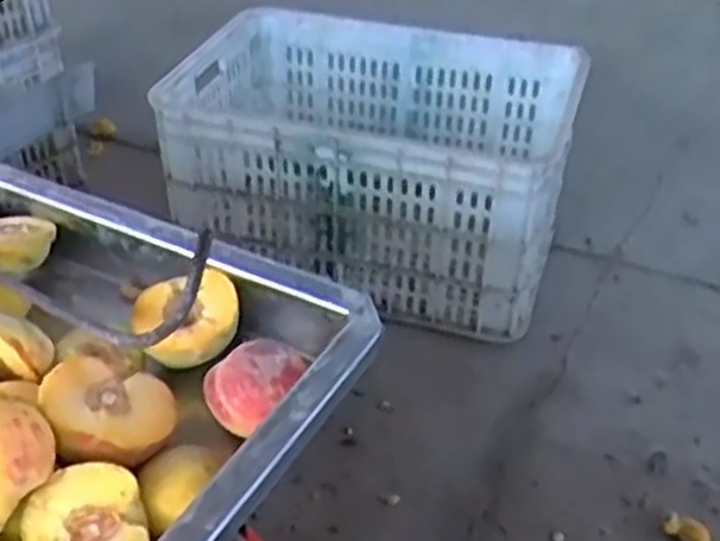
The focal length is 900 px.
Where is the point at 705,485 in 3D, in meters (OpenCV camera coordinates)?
(0.367, 0.229, 0.961)

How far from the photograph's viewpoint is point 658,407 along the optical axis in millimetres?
1044

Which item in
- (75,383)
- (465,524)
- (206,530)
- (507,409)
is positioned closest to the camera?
(206,530)

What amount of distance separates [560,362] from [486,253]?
6.44 inches

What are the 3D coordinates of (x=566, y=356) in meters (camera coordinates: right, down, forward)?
(0.252, 0.105, 1.105)

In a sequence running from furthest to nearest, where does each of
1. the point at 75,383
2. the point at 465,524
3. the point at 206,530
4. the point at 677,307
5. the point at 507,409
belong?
the point at 677,307 > the point at 507,409 > the point at 465,524 > the point at 75,383 > the point at 206,530

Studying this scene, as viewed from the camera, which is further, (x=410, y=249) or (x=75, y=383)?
(x=410, y=249)

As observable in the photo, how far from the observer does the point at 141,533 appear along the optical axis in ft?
1.425

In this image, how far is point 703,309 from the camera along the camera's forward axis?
115.1 cm

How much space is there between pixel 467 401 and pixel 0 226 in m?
0.613

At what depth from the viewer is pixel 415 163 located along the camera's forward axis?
1.019m

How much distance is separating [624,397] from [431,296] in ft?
0.842

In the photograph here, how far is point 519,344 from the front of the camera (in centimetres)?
113.2

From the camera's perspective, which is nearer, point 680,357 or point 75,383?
point 75,383

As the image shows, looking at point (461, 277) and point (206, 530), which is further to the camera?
point (461, 277)

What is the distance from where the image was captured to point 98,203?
61.6 centimetres

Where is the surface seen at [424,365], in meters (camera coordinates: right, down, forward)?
(0.079, 0.115, 1.089)

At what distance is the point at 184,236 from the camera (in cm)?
58.7

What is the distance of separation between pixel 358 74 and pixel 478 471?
0.631 meters

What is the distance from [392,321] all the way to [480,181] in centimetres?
23.5

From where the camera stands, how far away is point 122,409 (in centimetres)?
48.1

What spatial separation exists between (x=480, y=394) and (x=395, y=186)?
0.265m

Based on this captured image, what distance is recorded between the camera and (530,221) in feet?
3.367
